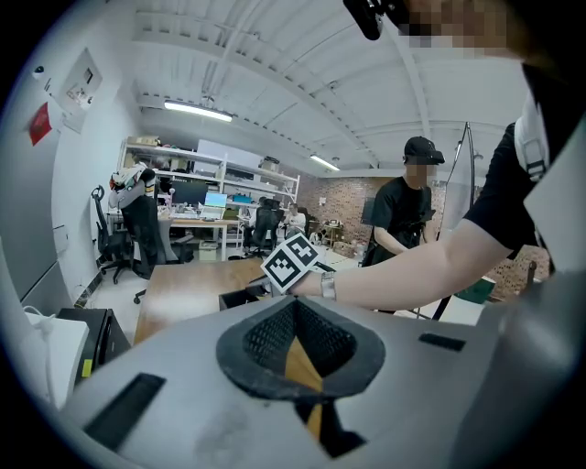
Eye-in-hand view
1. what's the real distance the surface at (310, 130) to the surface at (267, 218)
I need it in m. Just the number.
2.36
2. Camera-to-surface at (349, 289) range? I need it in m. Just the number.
0.22
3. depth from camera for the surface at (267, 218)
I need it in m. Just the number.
2.17
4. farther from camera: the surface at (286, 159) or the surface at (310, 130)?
surface at (286, 159)
